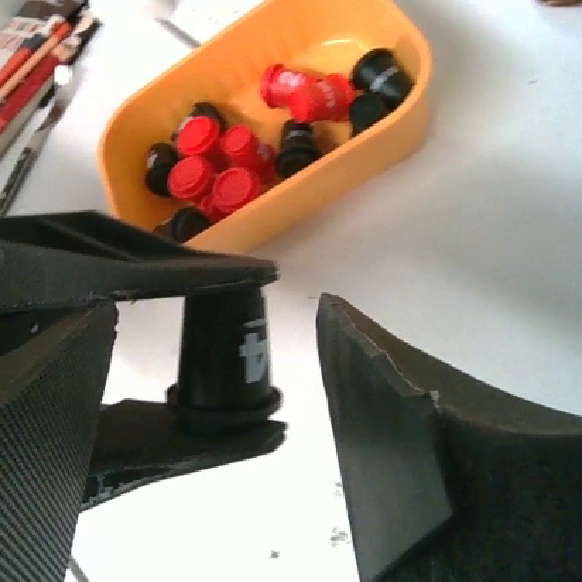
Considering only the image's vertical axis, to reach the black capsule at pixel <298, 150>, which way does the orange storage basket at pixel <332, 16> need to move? down
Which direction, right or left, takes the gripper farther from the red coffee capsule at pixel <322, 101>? left
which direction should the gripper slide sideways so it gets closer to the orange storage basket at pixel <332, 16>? right
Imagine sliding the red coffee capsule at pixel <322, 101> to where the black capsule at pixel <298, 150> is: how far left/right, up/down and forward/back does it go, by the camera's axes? left: 1.8 centimetres, then down: 3.6 centimetres, then back: 0.1 centimetres
